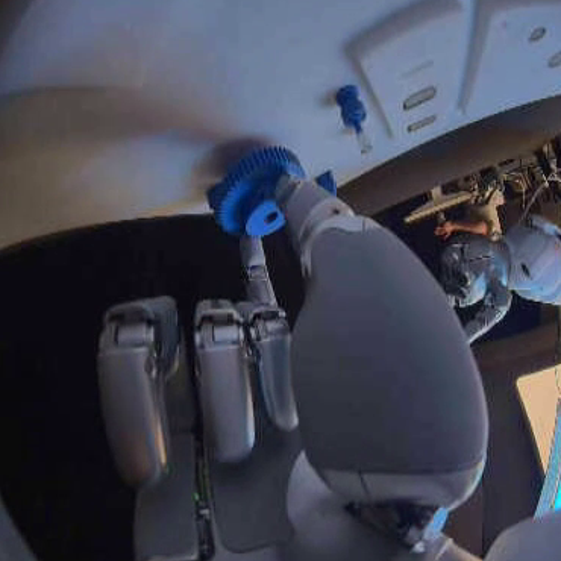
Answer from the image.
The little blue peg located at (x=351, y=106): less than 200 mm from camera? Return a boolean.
true
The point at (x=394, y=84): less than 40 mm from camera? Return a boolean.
false
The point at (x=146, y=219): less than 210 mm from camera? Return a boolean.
true
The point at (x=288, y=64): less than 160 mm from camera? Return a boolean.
true
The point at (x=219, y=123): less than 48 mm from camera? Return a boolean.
false
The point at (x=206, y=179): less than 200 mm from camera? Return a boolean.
true
